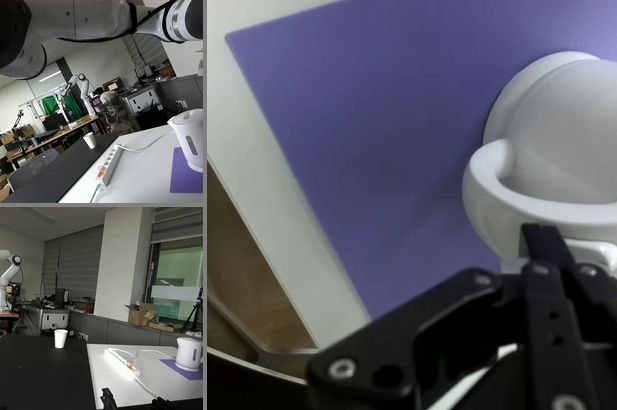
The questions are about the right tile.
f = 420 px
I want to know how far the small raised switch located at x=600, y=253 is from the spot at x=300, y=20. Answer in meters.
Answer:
0.220
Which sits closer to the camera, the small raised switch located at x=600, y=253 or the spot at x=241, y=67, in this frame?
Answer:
small raised switch located at x=600, y=253
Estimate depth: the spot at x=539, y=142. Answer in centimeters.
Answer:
24.8
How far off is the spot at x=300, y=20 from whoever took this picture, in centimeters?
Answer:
26.5
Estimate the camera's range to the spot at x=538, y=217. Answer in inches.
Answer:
6.7
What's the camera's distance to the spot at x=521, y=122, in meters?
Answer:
0.272
